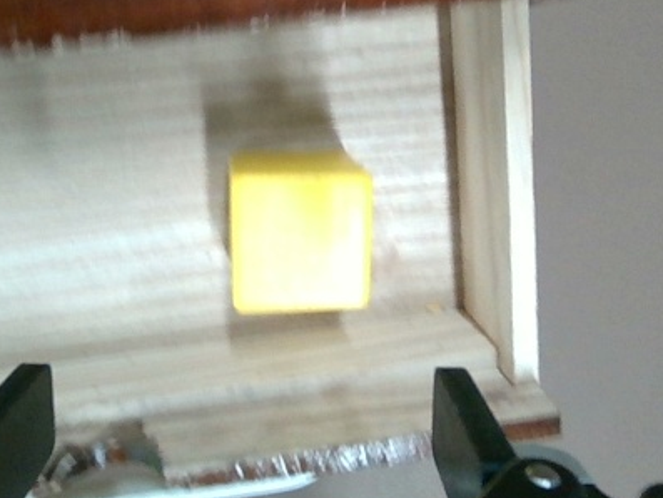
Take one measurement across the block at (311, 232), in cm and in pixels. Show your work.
Physical span ≈ 4.9 cm
Endpoints: (231, 232), (371, 232)
Apparent span = 371 - 231 = 140 px
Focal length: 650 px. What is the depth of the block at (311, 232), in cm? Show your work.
Depth = focal length · physical span / apparent span = 650 · 4.9 / 140 = 22.8 cm
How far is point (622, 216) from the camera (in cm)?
41.7
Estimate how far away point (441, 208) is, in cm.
28.0
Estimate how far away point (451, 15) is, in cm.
26.6
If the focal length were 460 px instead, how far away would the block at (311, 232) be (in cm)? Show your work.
Depth = focal length · physical span / apparent span = 460 · 4.9 / 140 = 16.1 cm
